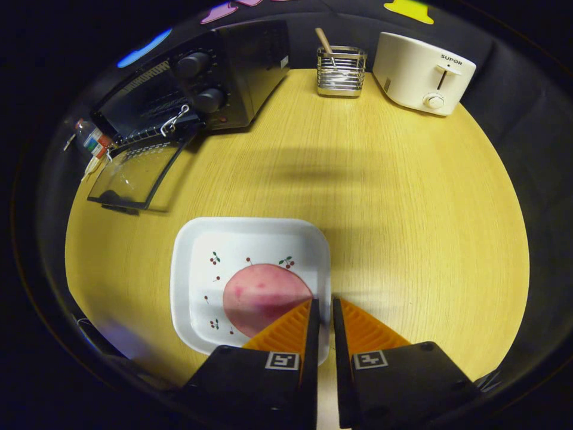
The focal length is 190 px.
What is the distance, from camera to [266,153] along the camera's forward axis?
23.9 centimetres

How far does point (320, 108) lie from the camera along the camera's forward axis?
10.31 inches

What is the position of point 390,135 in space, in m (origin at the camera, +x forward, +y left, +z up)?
(0.220, -0.140, 0.132)

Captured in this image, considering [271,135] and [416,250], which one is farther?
[271,135]

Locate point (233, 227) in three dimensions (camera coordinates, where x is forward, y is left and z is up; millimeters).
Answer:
(195, 56, -14)

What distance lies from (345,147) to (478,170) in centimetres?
22.5

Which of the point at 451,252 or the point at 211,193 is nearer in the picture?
the point at 451,252

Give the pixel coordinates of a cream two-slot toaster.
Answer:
[419, 71]

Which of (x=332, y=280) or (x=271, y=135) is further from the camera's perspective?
(x=271, y=135)

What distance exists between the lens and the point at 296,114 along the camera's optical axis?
26.2 cm

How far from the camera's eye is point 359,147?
0.22 meters

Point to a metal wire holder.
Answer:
(341, 72)

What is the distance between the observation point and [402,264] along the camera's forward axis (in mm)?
160

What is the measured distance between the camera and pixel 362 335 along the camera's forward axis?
0.276ft

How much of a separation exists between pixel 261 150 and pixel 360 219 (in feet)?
0.53

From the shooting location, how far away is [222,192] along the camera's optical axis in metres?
0.23

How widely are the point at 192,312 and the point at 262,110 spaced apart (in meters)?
0.35

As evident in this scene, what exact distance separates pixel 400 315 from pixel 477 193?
219 millimetres

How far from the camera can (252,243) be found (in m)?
0.19
